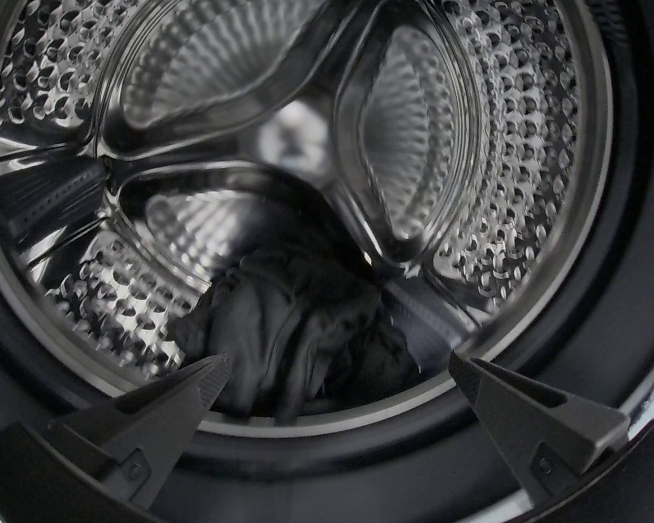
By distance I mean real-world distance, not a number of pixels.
range point column 296, row 397 to point column 295, row 363 ... 0.9 inches
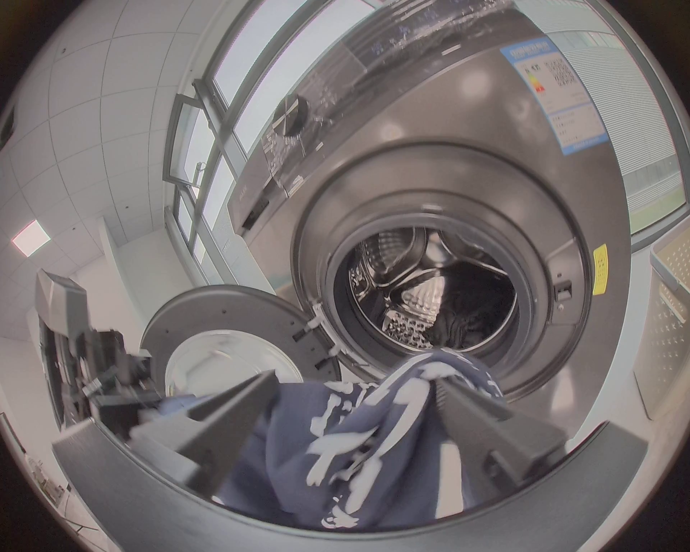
range point column 390, row 183 to point column 416, row 290 ... 17.3 inches
